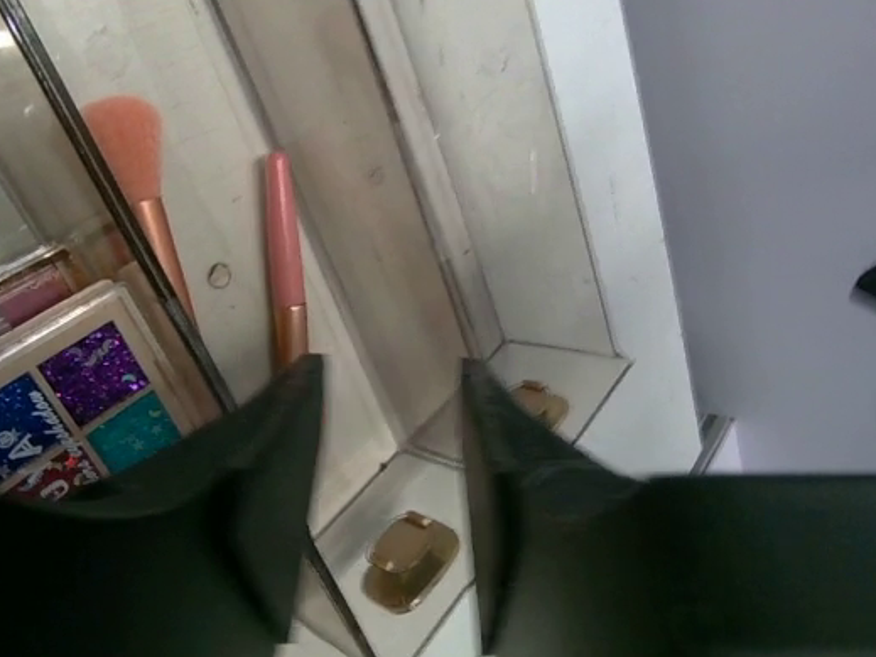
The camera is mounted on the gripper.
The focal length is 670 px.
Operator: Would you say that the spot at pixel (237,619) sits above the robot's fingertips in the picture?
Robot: Nope
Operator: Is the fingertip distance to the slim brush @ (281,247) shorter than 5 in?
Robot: Yep
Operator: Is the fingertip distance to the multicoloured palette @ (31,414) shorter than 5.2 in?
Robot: Yep
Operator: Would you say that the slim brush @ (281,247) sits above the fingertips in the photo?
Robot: Yep
